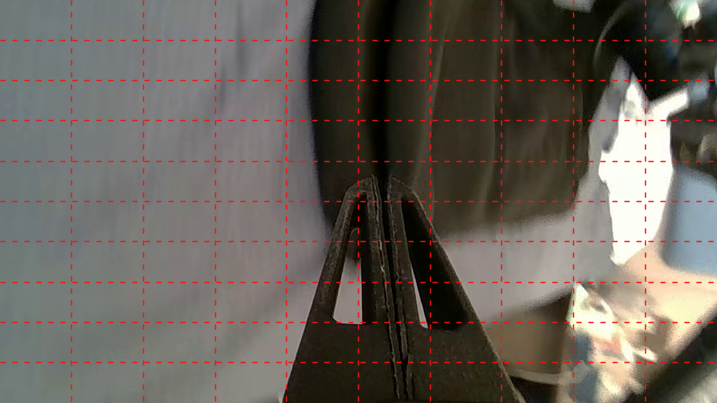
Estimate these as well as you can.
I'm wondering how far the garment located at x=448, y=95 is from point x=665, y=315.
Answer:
145.3 cm
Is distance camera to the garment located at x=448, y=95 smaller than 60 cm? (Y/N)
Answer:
Y
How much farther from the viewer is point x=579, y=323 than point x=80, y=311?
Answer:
111.5 cm
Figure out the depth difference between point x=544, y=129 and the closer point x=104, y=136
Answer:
28.2 cm
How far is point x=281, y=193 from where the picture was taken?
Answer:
25.9 cm
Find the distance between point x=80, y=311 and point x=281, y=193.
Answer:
12.0 cm
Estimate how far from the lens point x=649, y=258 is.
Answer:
140.4 cm
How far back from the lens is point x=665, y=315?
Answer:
139.8 cm
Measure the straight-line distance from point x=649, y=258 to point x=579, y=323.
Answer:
34.4 cm
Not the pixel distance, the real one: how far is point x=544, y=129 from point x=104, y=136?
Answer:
42.3 cm
